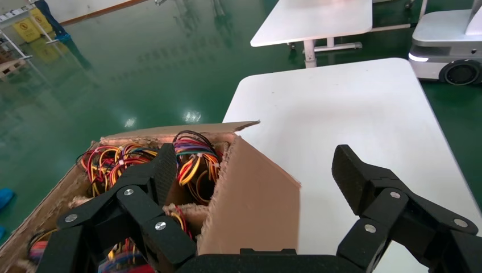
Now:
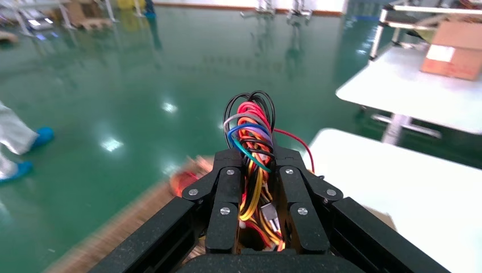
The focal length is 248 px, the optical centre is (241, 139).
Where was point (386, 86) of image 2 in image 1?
[290, 20]
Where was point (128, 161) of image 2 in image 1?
hidden
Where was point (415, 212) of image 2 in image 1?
[321, 115]
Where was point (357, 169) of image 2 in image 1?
[272, 101]
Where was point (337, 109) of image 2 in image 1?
[272, 57]
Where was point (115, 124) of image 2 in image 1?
[72, 156]
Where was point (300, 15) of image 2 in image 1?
out of view
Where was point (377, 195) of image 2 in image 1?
[290, 114]
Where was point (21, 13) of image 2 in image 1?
out of view
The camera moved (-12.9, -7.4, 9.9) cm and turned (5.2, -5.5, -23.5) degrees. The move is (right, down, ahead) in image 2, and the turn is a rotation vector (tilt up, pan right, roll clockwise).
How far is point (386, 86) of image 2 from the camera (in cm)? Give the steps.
In image 1: (290, 20)
Lens distortion: small
Without the rotation = (290, 20) rotated by (-5.2, 5.5, 23.5) degrees = (352, 76)
Shift in x = 352 − 386 = -34 px
Pixels from centre = 352 − 241 = 111 px
Depth = (focal length × move right − pixels from centre × move ahead) / shift = (248 × (-12.9) − 111 × 9.9) / (-34) = (-3199.2 − 1098.9) / (-34) = -4298.1 / (-34) = 126.4 cm
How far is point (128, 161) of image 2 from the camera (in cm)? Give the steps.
In image 1: hidden, so can't triangulate
Depth by eye ≈ 174.5 cm
